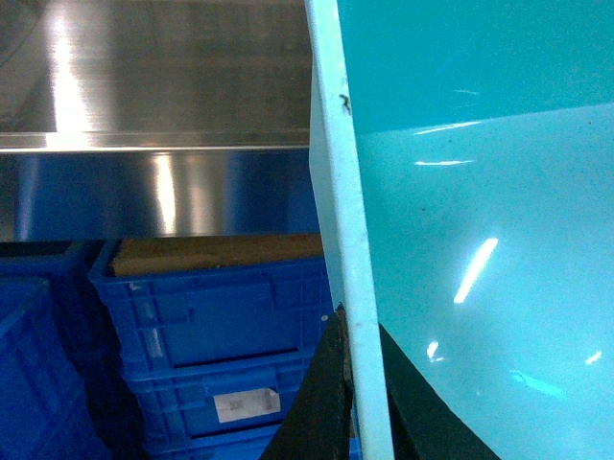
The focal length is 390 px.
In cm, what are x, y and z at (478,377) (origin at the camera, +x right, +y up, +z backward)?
(6.7, -5.7, -16.1)

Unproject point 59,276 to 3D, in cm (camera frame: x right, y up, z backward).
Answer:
(-31.5, -4.5, -47.7)

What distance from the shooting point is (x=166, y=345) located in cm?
48.3

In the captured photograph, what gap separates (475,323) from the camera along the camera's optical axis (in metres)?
0.163

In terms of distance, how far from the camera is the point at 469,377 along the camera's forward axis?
16.0 cm

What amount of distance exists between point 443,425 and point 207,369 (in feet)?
1.603

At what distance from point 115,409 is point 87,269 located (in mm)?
217

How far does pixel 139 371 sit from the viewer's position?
1.618 feet

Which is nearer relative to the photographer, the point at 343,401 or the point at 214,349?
the point at 343,401

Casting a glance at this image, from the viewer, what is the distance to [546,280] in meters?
0.169

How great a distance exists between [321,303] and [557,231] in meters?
0.353

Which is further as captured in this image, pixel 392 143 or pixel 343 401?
pixel 392 143

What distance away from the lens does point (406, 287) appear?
16.1 centimetres

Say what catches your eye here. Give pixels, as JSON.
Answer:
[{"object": "steel shelf", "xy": [153, 96]}]

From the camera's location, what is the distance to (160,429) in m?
0.533

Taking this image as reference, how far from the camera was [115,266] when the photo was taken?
48.6cm

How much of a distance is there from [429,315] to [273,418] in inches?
19.22

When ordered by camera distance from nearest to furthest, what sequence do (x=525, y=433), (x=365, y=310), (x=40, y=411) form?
1. (x=365, y=310)
2. (x=525, y=433)
3. (x=40, y=411)
